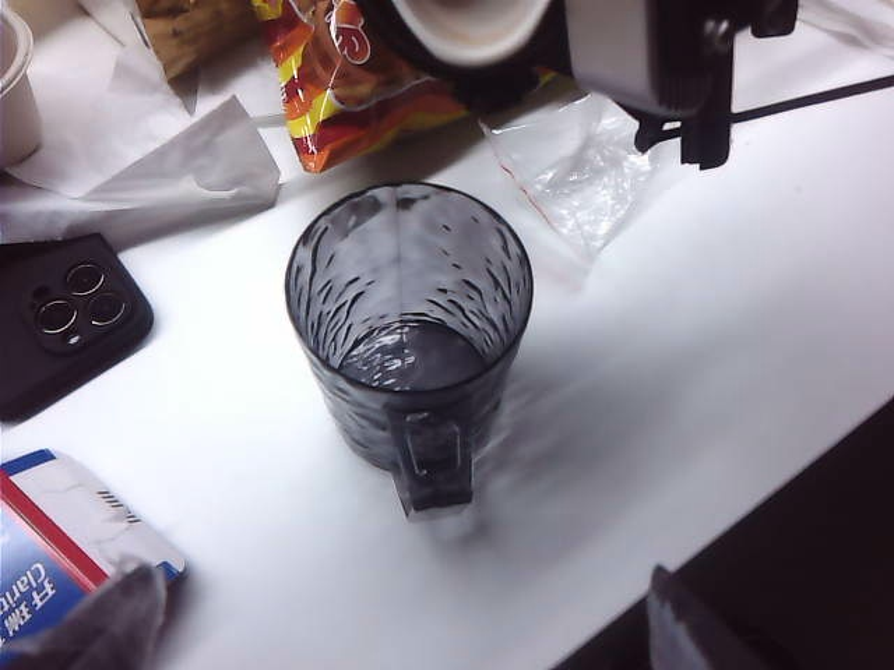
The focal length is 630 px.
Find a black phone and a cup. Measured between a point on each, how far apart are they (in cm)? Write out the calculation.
Black phone: at (63, 321), depth ≈ 27.5 cm
Cup: at (408, 314), depth ≈ 28.0 cm
Gap across the image ≈ 14.8 cm
Depth gap = 28.0 − 27.5 = 0.5 cm
Distance = √(gap across the image² + depth gap²) = √(14.8² + 0.5²) = 14.8 cm
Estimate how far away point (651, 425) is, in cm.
27.9
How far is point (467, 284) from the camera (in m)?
0.249
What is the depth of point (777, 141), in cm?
35.8
